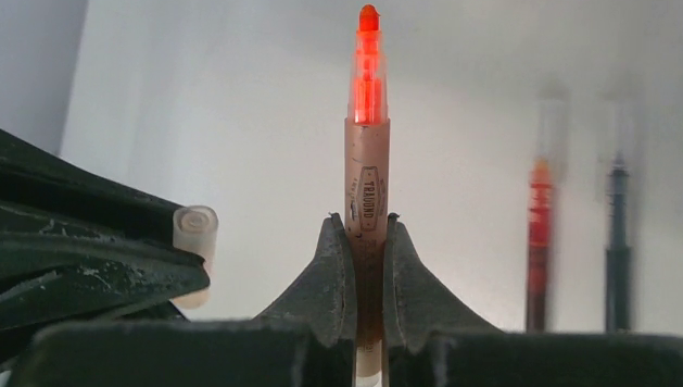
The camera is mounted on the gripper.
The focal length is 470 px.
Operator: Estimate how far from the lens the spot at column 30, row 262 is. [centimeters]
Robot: Roughly 12.8cm.
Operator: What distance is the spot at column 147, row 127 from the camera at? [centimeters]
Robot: Roughly 48.7cm.
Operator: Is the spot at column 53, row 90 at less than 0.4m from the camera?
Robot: No.
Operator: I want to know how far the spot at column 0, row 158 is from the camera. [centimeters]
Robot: Roughly 12.9cm.
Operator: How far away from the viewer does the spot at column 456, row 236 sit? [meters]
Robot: Roughly 0.245m.
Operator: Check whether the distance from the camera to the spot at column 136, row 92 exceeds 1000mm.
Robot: No.
